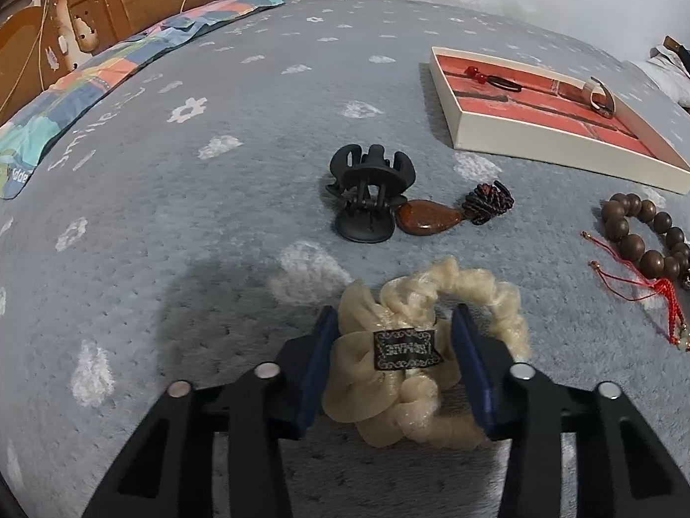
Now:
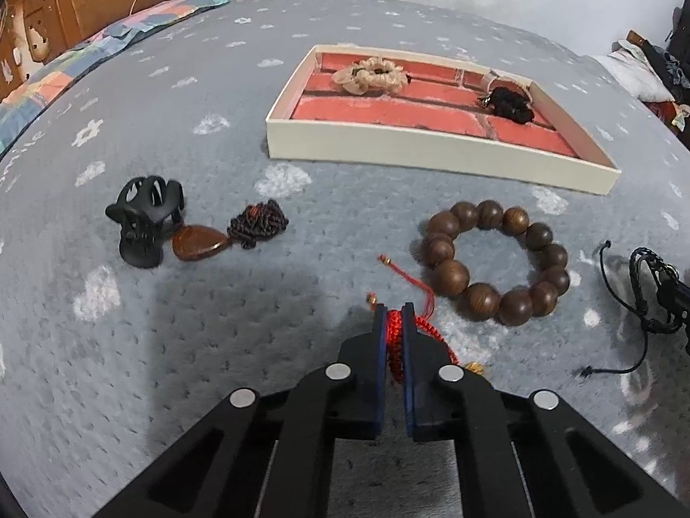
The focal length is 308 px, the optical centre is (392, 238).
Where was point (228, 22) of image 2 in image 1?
[298, 20]
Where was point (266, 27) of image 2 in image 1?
[344, 26]
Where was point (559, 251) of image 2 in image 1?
[679, 232]
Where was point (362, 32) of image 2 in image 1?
[444, 37]
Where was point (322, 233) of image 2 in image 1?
[532, 214]
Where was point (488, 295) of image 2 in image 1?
[659, 258]
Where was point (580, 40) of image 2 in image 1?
[620, 46]
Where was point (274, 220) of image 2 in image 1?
[506, 198]
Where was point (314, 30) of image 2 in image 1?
[397, 32]
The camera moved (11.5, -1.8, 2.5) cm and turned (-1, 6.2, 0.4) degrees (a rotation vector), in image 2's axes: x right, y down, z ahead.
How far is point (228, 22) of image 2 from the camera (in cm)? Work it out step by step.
In image 1: (298, 20)
Lens distortion: too large to triangulate
Estimated depth: about 59.1 cm
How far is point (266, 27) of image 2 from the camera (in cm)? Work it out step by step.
In image 1: (344, 26)
Lens distortion: too large to triangulate
Estimated depth: about 54.3 cm
